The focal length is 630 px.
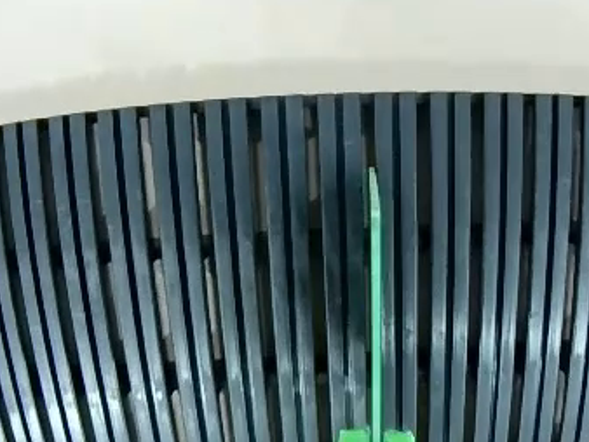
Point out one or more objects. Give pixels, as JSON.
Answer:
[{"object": "bcb", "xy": [375, 286]}]

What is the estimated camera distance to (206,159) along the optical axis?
0.595 ft

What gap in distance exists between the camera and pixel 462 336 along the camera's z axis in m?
0.18

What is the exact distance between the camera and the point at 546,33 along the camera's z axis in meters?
0.19

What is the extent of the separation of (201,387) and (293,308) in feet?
0.13

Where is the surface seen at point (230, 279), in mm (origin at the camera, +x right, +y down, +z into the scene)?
(-19, 17, 183)

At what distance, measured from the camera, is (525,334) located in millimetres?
187

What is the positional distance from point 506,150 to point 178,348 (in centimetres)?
11.6

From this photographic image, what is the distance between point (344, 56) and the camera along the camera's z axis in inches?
7.56

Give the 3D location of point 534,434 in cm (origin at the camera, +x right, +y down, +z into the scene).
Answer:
(8.1, 7.2, 19.2)

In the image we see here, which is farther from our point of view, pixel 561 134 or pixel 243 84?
pixel 243 84

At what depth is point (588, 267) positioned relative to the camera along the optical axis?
179 mm

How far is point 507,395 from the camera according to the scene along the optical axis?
0.19 meters

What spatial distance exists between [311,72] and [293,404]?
0.10 metres

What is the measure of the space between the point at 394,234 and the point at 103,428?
115 mm

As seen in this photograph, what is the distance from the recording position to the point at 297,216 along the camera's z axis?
0.589ft
